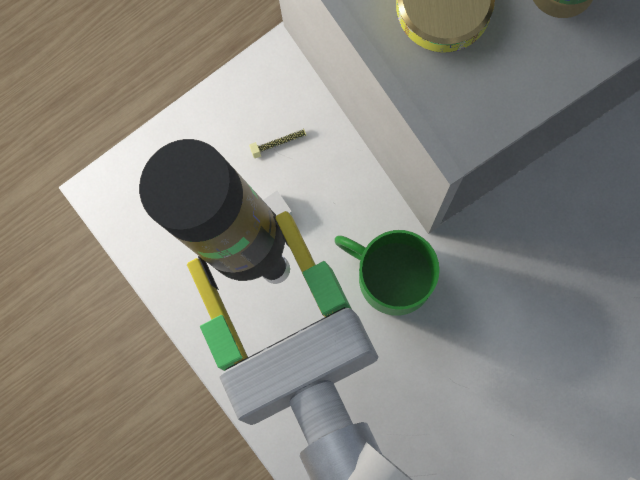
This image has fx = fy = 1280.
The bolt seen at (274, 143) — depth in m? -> 1.46 metres
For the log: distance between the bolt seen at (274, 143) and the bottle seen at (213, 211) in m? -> 0.46 metres
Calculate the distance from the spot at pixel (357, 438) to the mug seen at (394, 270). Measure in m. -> 0.40 metres
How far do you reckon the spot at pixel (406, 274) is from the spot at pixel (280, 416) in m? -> 0.21 metres
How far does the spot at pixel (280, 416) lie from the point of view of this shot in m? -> 1.43 metres
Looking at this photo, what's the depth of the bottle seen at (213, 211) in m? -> 1.01 metres
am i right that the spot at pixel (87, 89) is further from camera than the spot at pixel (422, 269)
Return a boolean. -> true
